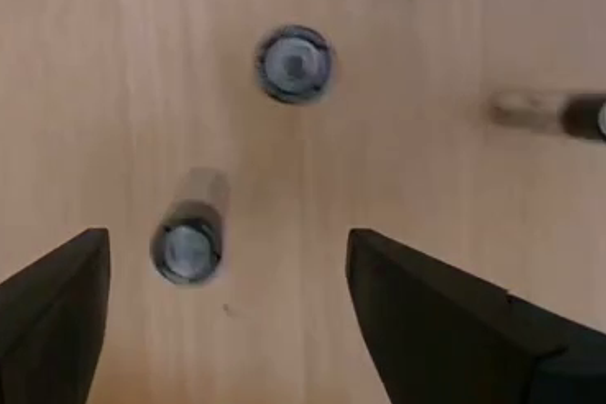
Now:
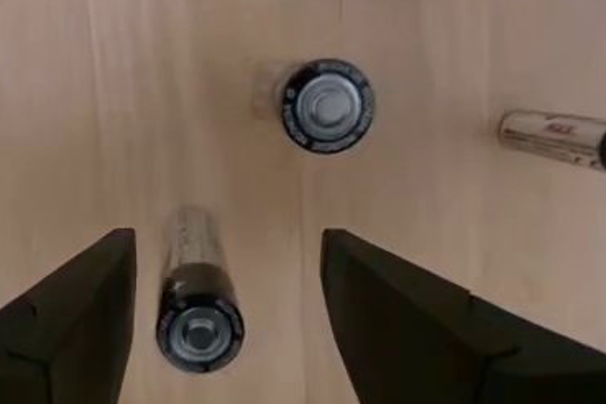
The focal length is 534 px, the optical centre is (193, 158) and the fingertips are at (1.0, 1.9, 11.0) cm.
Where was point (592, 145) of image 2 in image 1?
[553, 112]
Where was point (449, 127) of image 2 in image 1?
[442, 102]
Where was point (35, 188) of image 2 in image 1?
[72, 149]
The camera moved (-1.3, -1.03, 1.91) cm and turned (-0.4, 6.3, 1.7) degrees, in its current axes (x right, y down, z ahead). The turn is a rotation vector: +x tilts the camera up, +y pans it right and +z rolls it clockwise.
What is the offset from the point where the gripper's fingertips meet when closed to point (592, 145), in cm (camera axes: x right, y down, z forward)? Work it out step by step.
Same point in image 1: (553, 112)
Lens distortion: small
Without the rotation = (553, 112) rotated by (0.4, -6.3, -1.7) degrees = (472, 102)
Parallax in x = 472 - 592 = -120 px
Pixels from centre = 472 - 193 = 279 px
Depth = (focal length × move right - pixels from centre × move ahead) / parallax = (534 × (-1.3) - 279 × 1.91) / (-120) = (-694.2 - 532.89) / (-120) = -1227.09 / (-120) = 10.2 cm
Right of the camera = (x - centre x) × depth / focal length = (592 - 193) × 10.2 / 534 = 7.6 cm
Down from the camera = (y - centre y) × depth / focal length = (145 - 158) × 10.2 / 534 = -0.2 cm
From the fingertips = (right, down, depth) - fingertips = (7.6, -0.2, 10.2) - (1.0, 1.9, 11.0) = (6.6, -2.1, -0.8) cm
If I closed now, would that point be between the fingertips? no
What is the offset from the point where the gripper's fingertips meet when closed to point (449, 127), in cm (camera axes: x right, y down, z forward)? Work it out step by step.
Same point in image 1: (442, 102)
Lens distortion: small
Without the rotation = (442, 102) rotated by (0.4, -6.3, -1.7) degrees = (372, 95)
Parallax in x = 372 - 449 = -77 px
Pixels from centre = 372 - 193 = 179 px
Depth = (focal length × move right - pixels from centre × move ahead) / parallax = (534 × (-1.3) - 179 × 1.91) / (-77) = (-694.2 - 341.89) / (-77) = -1036.09 / (-77) = 13.5 cm
Right of the camera = (x - centre x) × depth / focal length = (449 - 193) × 13.5 / 534 = 6.5 cm
Down from the camera = (y - centre y) × depth / focal length = (127 - 158) × 13.5 / 534 = -0.8 cm
From the fingertips = (right, down, depth) - fingertips = (6.5, -0.8, 13.5) - (1.0, 1.9, 11.0) = (5.5, -2.7, 2.5) cm
If I closed now, would that point be between the fingertips? no
